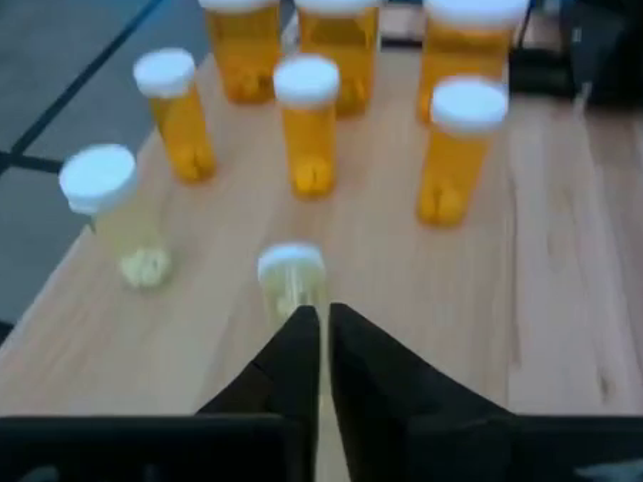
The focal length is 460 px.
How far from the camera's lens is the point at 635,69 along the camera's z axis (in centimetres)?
48.6

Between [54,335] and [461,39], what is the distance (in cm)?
22.0

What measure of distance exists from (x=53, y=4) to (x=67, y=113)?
1.200 m

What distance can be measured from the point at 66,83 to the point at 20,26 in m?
0.787

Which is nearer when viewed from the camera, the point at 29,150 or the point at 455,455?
the point at 455,455

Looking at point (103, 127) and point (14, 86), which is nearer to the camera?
point (103, 127)

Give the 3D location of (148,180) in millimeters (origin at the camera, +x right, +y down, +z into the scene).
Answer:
(-91, -32, 237)

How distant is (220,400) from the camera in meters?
0.062

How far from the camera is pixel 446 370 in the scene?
0.171 metres

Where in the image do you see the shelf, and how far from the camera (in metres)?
(559,270), 0.379 metres

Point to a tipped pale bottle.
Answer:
[291,274]

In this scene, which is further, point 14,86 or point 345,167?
point 14,86

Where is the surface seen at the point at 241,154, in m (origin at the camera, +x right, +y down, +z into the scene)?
(-0.044, -0.047, 0.248)

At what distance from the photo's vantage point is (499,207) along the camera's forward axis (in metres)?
0.221

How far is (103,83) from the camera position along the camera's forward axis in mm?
2075

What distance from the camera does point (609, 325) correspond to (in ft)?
1.142

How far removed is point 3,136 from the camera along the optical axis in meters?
1.847

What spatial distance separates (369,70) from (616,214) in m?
0.288

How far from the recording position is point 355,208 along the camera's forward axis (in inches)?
8.75
